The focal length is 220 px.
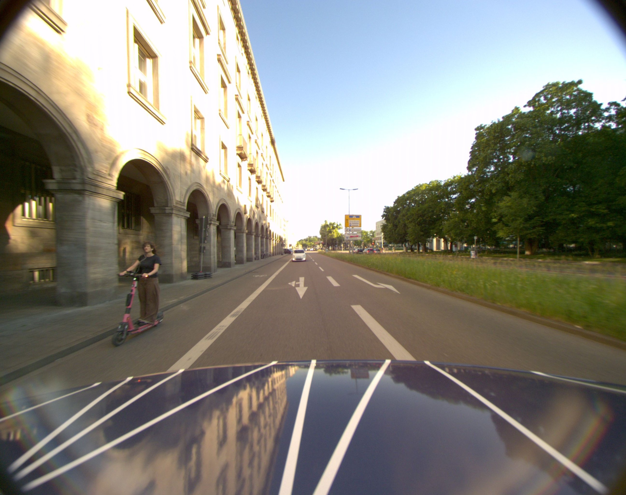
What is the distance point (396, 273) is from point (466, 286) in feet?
12.8

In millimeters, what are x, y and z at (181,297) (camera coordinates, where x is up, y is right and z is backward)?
(-1592, -4467, -7381)

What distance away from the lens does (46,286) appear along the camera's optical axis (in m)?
7.70

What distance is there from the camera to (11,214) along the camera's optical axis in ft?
21.8

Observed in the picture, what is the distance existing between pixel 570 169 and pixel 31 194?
144 feet

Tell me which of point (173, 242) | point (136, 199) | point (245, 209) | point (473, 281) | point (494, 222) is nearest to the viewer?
point (473, 281)

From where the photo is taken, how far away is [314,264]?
21442 mm

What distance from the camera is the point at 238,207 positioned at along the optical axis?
18.4 m

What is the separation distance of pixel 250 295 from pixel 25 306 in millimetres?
5764

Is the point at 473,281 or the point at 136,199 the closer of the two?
the point at 473,281

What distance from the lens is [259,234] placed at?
89.3ft

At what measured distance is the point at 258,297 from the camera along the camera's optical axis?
774 centimetres

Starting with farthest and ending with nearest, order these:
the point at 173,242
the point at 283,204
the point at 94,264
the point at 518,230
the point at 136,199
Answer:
1. the point at 283,204
2. the point at 518,230
3. the point at 136,199
4. the point at 173,242
5. the point at 94,264

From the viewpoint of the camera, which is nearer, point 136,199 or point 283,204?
point 136,199

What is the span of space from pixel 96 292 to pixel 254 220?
19.0m

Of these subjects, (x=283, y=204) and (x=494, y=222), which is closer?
(x=494, y=222)

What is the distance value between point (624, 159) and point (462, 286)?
1610 inches

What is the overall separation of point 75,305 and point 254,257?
62.0 ft

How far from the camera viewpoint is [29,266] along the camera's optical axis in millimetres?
7101

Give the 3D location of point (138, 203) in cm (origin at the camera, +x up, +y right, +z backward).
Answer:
(245, -934, -1171)

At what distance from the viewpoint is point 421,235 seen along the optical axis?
1812 inches

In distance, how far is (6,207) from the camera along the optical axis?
656cm

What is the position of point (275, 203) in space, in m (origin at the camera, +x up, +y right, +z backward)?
(8.81, -7.43, -41.96)
